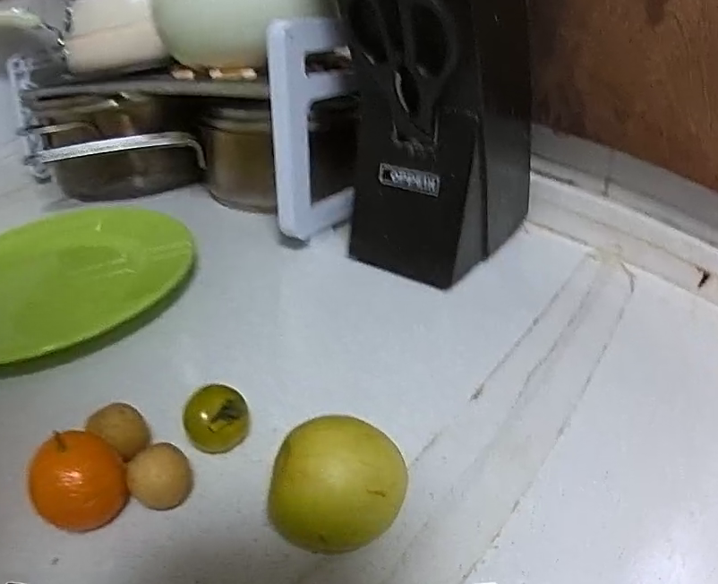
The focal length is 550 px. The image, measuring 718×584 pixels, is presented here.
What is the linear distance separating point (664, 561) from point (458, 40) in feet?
0.885

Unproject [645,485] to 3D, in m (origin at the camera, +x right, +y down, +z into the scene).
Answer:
(0.144, 0.083, 0.233)

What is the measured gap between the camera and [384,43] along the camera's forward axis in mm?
311

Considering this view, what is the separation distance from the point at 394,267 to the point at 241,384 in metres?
0.153

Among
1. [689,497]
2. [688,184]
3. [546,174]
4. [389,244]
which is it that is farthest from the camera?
[546,174]

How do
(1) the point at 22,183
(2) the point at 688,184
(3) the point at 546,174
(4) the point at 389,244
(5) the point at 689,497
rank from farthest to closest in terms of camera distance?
(1) the point at 22,183 > (3) the point at 546,174 > (2) the point at 688,184 > (4) the point at 389,244 > (5) the point at 689,497

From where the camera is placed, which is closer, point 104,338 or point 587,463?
point 587,463

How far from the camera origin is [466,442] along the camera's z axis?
0.821 feet

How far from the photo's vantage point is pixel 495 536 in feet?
0.670

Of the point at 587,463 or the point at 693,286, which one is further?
the point at 693,286

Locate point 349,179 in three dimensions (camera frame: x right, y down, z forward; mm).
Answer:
(-5, -91, 443)

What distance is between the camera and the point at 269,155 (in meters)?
0.449

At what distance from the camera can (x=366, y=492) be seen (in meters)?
0.176

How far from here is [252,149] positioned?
1.470 feet

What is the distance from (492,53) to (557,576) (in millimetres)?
284

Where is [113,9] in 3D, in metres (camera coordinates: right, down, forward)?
(-0.209, -0.284, 0.442)

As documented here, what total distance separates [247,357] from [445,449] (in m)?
0.119

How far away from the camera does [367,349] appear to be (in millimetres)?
308

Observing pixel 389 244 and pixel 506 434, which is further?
pixel 389 244

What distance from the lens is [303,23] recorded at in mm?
335

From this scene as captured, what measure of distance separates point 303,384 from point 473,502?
10.6 centimetres

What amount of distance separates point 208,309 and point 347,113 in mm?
202

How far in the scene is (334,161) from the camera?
421mm
